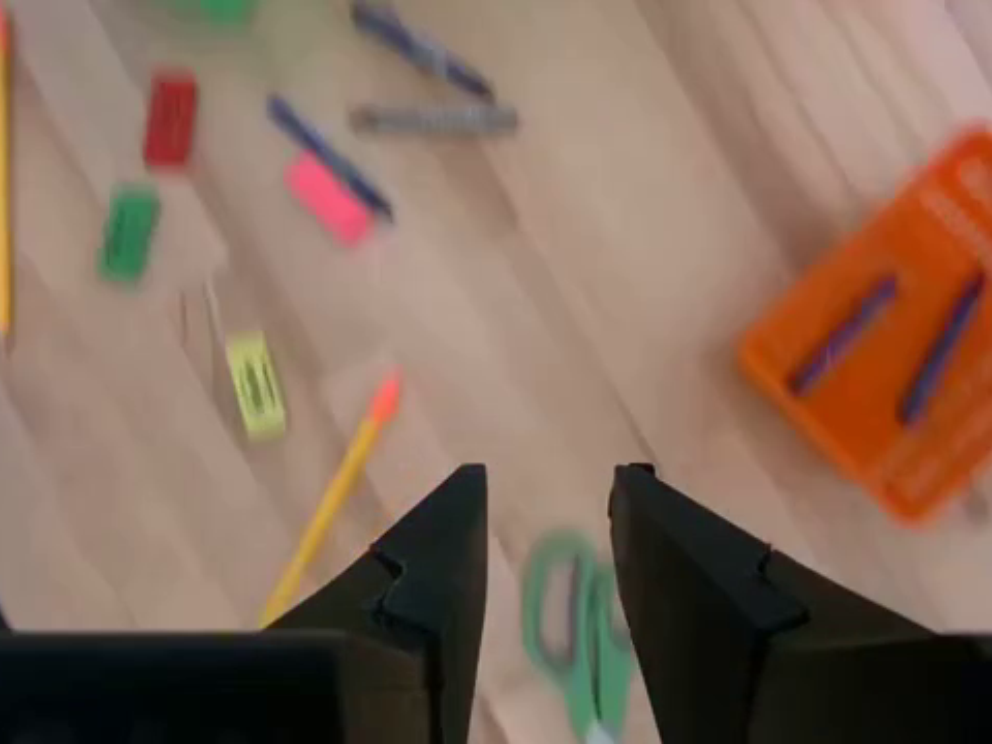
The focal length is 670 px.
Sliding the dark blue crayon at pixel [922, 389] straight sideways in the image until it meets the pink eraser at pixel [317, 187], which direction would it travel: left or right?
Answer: Left
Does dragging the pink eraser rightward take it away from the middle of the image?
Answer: No
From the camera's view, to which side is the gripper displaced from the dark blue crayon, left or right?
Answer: Left
